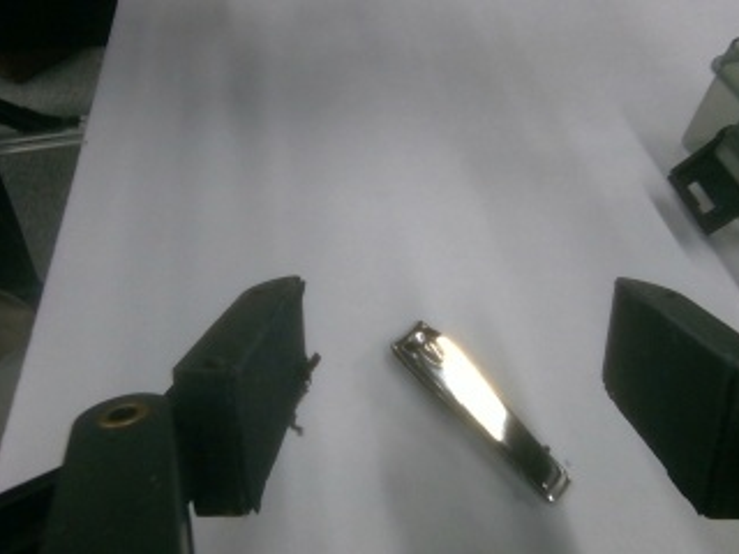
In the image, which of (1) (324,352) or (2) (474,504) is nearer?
(2) (474,504)

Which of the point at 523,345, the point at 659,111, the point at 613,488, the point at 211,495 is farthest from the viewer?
the point at 659,111

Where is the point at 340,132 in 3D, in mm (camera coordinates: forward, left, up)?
(199, 11, 57)

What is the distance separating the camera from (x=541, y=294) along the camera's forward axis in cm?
15.3

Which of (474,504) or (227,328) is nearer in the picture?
(227,328)

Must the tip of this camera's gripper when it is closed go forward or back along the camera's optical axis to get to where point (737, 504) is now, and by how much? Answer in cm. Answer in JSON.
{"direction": "back", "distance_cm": 4.6}

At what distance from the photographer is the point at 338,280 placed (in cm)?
16.0

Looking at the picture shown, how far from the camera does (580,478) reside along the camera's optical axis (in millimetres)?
123

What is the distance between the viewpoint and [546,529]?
117 mm

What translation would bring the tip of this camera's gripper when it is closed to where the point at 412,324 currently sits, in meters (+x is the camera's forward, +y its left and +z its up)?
(0.039, 0.005, -0.008)

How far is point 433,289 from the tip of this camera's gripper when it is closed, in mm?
45

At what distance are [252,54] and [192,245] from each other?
0.355 ft

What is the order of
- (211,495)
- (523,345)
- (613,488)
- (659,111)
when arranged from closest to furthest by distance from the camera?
1. (211,495)
2. (613,488)
3. (523,345)
4. (659,111)

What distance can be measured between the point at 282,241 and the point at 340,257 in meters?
0.021

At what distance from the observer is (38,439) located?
139 millimetres

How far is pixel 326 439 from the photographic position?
0.133 m

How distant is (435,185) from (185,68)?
0.423ft

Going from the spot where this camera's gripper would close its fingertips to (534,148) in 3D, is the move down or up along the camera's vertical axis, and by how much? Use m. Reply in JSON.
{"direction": "up", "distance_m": 0.056}

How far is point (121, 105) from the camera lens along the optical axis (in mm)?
216

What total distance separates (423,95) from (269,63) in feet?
0.235

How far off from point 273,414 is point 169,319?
0.087 meters

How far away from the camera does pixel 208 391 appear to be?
6.7cm

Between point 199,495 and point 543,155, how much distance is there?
165 millimetres

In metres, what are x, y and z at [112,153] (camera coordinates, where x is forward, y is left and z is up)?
(0.199, 0.098, 0.047)

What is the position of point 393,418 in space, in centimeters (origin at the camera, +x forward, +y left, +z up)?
(13.5, -0.7, -3.8)

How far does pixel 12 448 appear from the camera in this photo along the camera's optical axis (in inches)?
5.46

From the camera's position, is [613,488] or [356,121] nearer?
[613,488]
